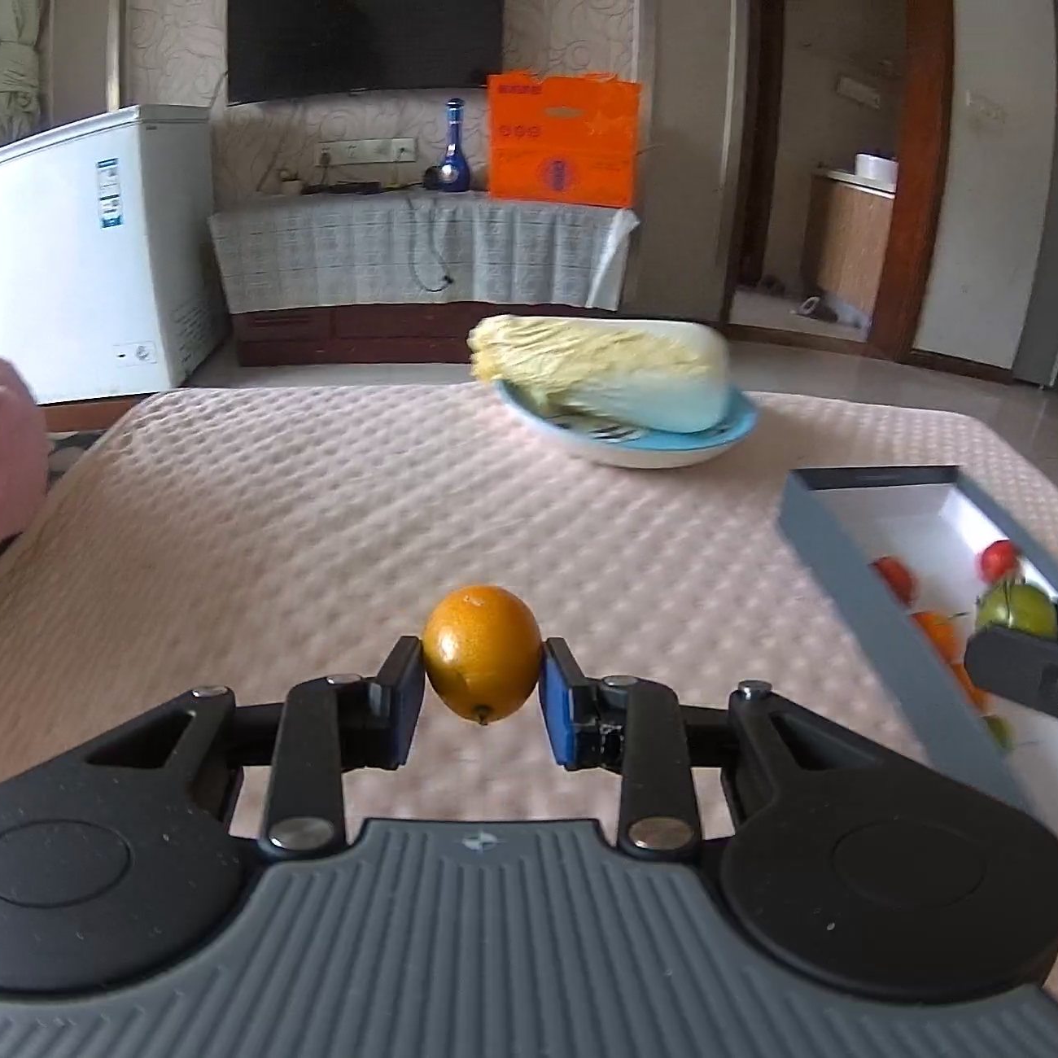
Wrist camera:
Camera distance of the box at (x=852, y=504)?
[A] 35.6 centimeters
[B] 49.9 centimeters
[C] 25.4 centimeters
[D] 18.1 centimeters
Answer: A
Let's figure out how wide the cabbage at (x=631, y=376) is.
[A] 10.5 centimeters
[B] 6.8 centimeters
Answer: B
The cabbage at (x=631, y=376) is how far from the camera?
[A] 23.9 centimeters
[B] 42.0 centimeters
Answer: B
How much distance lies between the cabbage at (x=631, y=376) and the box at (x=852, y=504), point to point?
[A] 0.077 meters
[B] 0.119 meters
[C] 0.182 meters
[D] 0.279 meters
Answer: C
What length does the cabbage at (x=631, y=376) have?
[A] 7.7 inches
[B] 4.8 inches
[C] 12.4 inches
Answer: A
